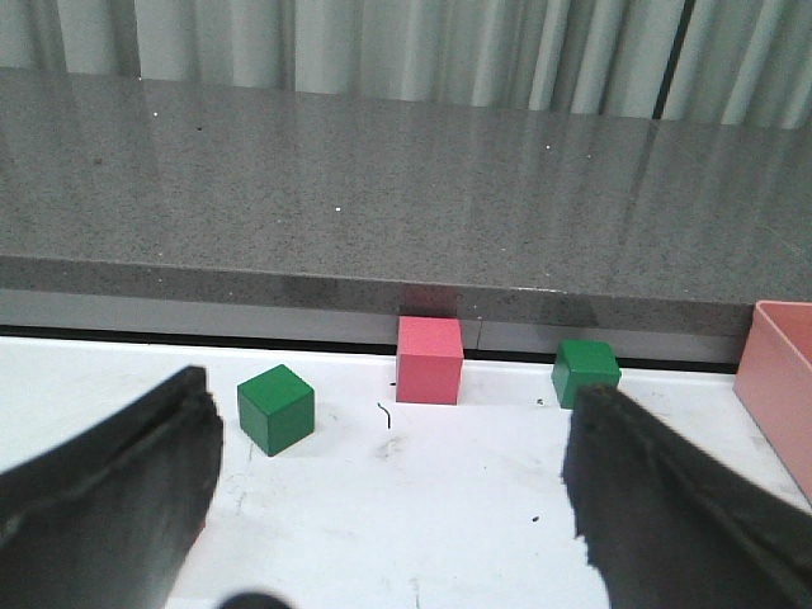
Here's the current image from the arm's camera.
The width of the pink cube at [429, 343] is 5.8 cm.
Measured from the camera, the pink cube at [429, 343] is 58.5 cm away.
